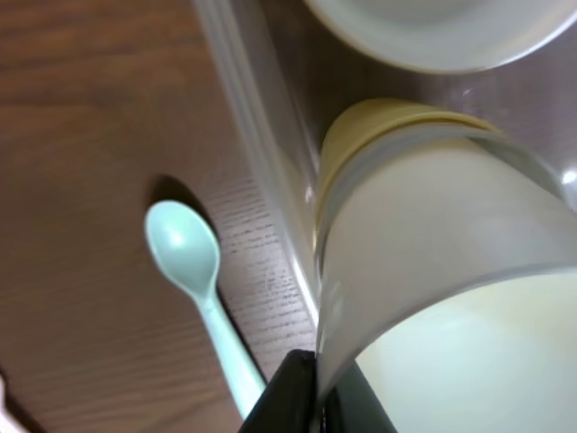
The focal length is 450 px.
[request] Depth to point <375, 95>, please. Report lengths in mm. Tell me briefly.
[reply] In camera coordinates, point <375, 95> has a depth of 214 mm.
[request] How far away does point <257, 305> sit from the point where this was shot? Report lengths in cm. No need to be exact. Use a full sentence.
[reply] From the viewpoint of this photo, point <257, 305> is 26 cm away.
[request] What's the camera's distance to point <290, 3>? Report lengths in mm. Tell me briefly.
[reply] The z-distance from the camera to point <290, 3> is 197 mm.
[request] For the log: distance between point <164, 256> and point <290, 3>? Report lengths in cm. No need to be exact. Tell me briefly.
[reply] The straight-line distance between point <164, 256> and point <290, 3> is 14 cm.
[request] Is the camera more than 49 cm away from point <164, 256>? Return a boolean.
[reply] False
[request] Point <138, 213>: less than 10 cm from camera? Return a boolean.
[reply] False
